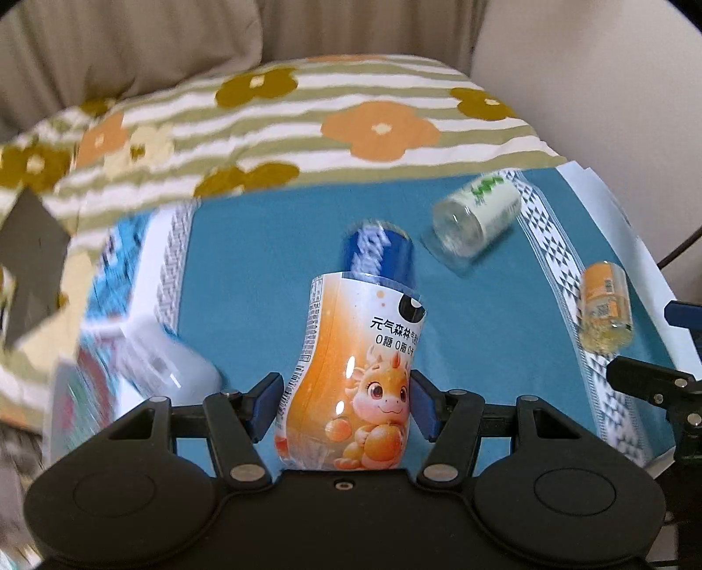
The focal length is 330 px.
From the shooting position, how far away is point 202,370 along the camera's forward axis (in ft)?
0.733

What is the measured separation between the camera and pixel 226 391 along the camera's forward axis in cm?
10.6

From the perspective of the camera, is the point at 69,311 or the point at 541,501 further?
the point at 69,311

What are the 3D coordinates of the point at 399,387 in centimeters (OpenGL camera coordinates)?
(2.2, -3.4, -12.9)

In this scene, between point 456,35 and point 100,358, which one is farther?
point 456,35

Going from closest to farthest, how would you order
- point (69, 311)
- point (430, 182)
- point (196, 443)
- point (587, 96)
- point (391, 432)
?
point (391, 432) < point (196, 443) < point (430, 182) < point (69, 311) < point (587, 96)

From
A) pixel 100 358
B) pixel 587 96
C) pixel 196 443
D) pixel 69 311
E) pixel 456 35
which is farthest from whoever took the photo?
pixel 456 35

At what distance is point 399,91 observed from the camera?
32.41 inches

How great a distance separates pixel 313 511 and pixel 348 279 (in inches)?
3.83

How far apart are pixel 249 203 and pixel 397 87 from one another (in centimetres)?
77.6

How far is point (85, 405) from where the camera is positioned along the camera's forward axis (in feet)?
0.775

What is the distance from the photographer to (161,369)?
0.669ft

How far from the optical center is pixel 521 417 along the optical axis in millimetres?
82

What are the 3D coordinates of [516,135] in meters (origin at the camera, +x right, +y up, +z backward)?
(0.451, 0.443, -0.689)

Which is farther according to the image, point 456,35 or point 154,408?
point 456,35

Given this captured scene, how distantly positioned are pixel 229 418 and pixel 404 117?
869 millimetres

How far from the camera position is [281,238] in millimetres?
334

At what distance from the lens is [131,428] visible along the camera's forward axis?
0.249 ft

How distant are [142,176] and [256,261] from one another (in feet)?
2.061

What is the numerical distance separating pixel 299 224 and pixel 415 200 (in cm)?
13.6

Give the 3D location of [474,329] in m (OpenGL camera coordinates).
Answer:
(0.120, -0.023, -0.285)

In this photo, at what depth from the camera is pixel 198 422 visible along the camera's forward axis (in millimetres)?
92

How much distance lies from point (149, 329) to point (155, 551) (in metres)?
0.228
